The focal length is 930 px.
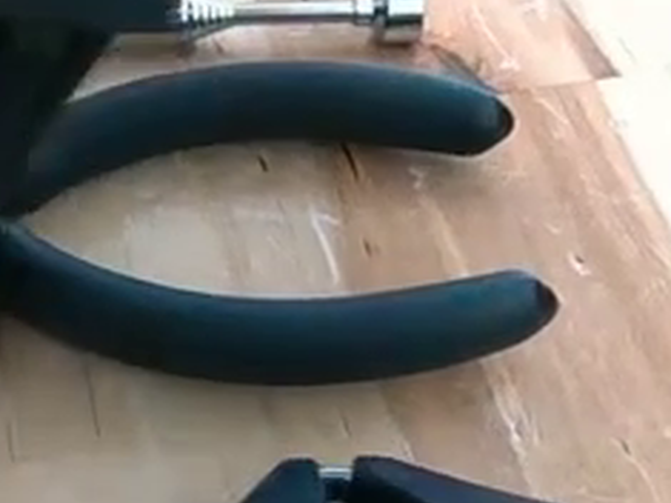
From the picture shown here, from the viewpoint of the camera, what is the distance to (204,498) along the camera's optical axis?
0.13m

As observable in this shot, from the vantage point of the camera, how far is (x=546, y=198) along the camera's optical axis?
0.17 m

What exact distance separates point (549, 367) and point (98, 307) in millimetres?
72

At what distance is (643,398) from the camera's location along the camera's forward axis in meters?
0.15

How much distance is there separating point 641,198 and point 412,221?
4.3 centimetres

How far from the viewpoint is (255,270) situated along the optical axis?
155 mm

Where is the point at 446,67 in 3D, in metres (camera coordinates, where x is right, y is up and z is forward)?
(0.021, 0.035, 0.188)

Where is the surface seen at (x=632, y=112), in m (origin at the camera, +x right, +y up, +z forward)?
(0.056, 0.026, 0.185)

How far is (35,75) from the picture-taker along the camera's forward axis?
0.11m

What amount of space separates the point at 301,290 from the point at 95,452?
1.70 inches

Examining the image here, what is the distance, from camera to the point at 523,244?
0.16 metres

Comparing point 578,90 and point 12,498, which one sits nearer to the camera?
point 12,498

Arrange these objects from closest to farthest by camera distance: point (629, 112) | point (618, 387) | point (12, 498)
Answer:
point (12, 498)
point (618, 387)
point (629, 112)

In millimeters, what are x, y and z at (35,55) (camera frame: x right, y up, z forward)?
(-34, 22, 106)

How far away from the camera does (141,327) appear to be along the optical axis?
138mm

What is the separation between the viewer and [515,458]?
14.0 cm

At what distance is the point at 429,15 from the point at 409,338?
3.23 inches

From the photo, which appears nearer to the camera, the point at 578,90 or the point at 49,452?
the point at 49,452

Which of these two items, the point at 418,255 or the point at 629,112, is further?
the point at 629,112

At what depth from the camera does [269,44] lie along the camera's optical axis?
188mm

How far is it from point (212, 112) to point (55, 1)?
0.211ft

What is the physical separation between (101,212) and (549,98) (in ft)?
0.29

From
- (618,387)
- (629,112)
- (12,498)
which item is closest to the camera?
(12,498)
